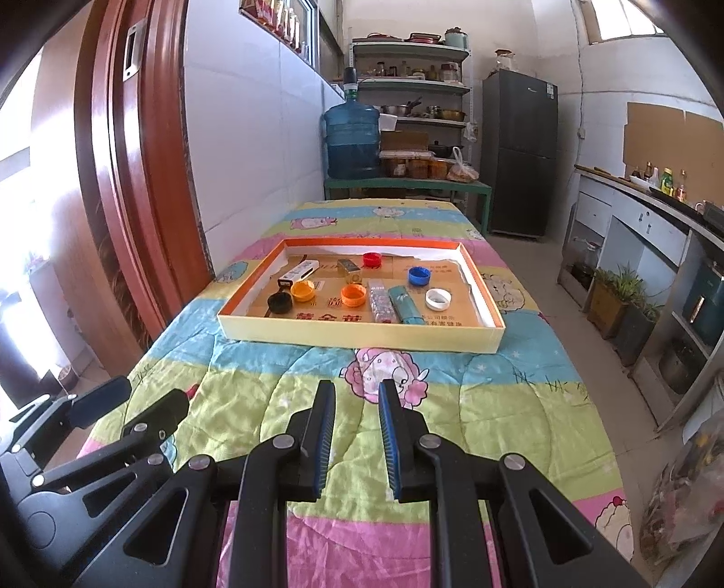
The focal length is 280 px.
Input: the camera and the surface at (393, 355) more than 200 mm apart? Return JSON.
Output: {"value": true}
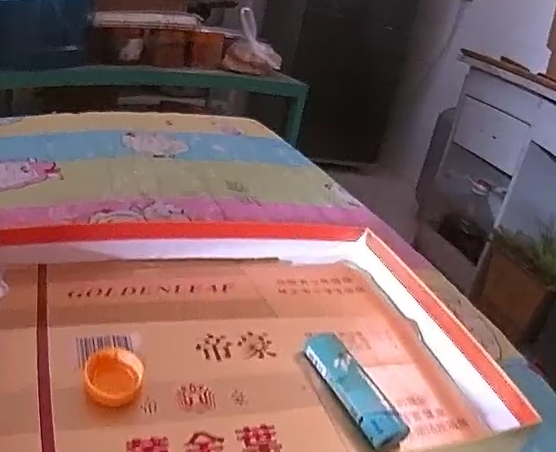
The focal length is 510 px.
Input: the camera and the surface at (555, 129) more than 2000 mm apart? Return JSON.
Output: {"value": false}
